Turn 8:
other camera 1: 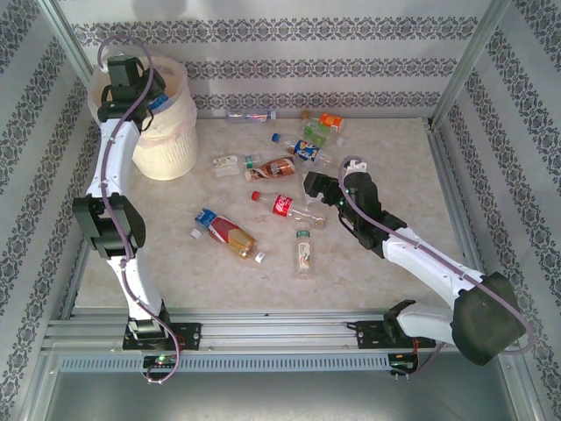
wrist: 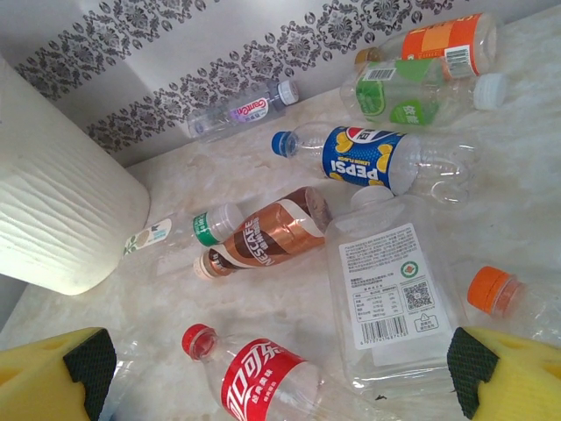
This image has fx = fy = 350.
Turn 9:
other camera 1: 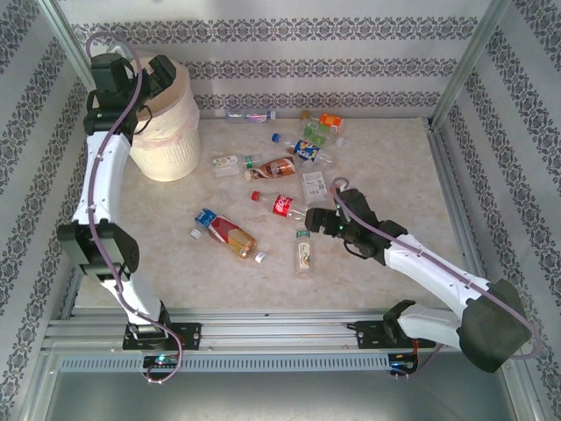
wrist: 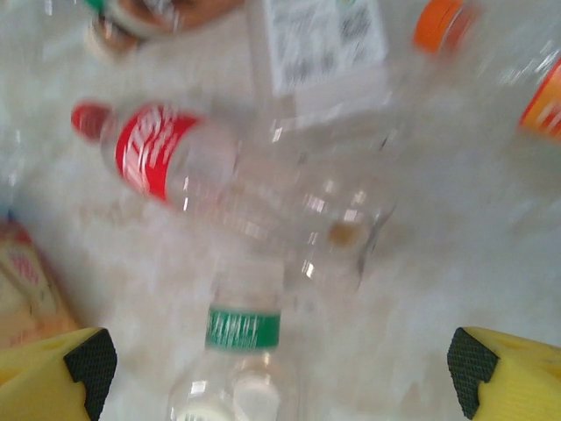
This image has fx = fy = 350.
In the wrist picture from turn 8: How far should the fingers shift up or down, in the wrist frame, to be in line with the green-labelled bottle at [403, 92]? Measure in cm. up 3.2 cm
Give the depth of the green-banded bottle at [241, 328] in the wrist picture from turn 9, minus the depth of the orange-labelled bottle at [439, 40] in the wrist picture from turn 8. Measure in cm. -18.1 cm
